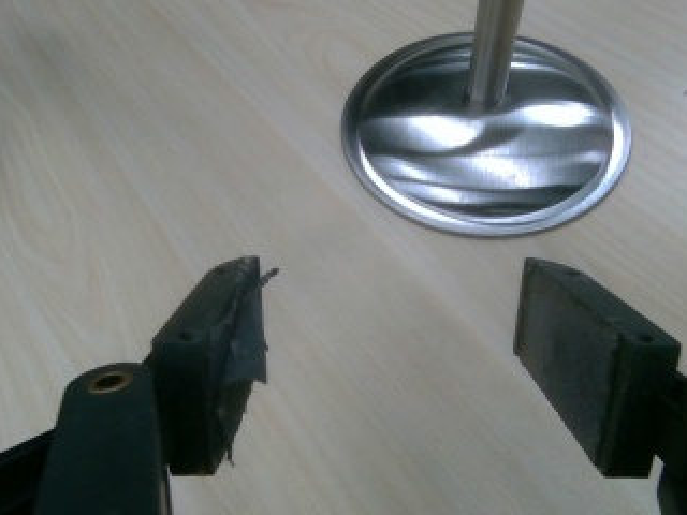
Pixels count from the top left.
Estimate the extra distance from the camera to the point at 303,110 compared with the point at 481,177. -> Roughly 43 mm farther from the camera.
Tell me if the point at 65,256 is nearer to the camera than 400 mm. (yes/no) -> Yes.
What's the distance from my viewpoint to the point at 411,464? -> Estimated at 172 mm.
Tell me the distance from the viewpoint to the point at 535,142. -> Close to 229 mm.
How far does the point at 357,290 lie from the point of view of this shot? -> Somewhere near 208 mm.
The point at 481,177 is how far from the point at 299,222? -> Estimated: 91 mm.
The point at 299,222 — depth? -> I'd say 230 mm.
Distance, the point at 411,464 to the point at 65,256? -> Looks like 192 mm.
